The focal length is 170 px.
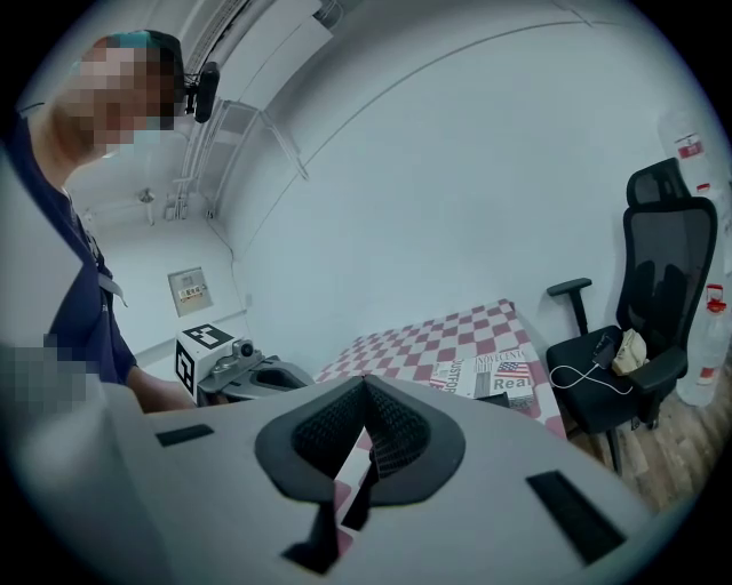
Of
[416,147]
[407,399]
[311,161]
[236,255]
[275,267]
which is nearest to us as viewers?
[407,399]

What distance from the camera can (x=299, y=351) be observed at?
1709mm

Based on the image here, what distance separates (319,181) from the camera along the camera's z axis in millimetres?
1071

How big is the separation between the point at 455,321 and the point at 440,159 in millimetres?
815

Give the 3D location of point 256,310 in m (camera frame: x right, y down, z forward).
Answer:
(-1.378, 0.248, 1.966)

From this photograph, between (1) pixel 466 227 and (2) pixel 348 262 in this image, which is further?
(2) pixel 348 262

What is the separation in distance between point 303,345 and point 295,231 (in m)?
1.09

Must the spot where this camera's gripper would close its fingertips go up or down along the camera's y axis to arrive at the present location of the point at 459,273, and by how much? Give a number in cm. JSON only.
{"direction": "up", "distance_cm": 13.9}

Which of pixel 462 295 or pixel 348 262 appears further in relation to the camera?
pixel 348 262

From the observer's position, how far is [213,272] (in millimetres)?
1801

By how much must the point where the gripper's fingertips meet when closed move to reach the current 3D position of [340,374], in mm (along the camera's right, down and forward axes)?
(-120, 361, 693)

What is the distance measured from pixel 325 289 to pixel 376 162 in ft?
3.02

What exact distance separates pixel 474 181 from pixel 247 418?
1007 millimetres

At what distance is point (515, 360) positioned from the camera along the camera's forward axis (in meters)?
0.33

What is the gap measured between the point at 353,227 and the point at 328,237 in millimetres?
215

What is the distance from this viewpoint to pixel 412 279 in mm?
943

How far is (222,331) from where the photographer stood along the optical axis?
19.4 centimetres

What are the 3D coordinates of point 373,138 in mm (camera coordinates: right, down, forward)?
(44, -894, 822)

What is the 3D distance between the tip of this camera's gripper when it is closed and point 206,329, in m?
0.22

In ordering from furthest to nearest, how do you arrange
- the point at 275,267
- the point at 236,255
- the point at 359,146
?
1. the point at 236,255
2. the point at 275,267
3. the point at 359,146

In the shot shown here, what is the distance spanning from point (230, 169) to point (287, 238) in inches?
52.60

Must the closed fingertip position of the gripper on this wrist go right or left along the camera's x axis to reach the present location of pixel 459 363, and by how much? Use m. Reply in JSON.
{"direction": "right", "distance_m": 0.277}

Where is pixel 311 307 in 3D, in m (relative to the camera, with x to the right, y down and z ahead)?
(-0.457, 0.146, 1.415)

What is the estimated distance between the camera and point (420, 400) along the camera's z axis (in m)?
0.07

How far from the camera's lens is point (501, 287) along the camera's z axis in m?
0.72

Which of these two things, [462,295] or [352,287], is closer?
[462,295]

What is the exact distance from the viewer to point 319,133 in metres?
0.97
